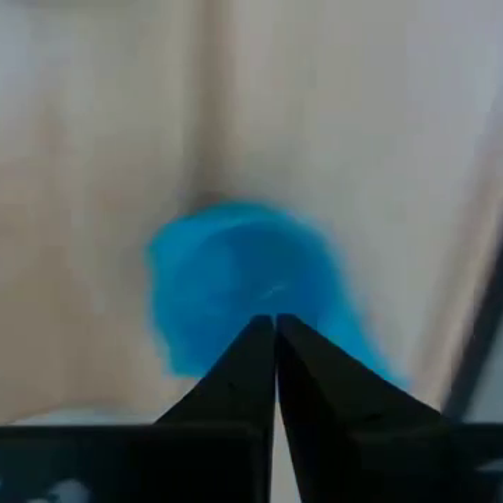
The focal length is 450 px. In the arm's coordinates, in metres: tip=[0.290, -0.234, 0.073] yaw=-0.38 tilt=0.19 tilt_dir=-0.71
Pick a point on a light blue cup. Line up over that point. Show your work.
Light blue cup: pixel (242, 264)
Spot straight below the gripper: (231, 245)
Gap right in the picture ≈ 0.005 m
Gap up in the picture ≈ -0.009 m
Picture right, in the arm's axes = (cos(yaw), sin(yaw)) = (cos(-0.38), sin(-0.38)) = (0.929, -0.371)
Picture up, in the arm's axes = (-sin(yaw), cos(yaw)) = (0.371, 0.929)
Move = gap right · picture right + gap up · picture up = 0.005 · (0.929, -0.371) + (-0.009) · (0.371, 0.929) = (0.001, -0.010) m
New position = tip + move = (0.290, -0.234) + (0.001, -0.010) = (0.291, -0.244) m
Length of the move = √(0.001² + (-0.010)²) = 0.010 m
Already lined up (within 0.02 m)? 0.010 < 0.02, so yes
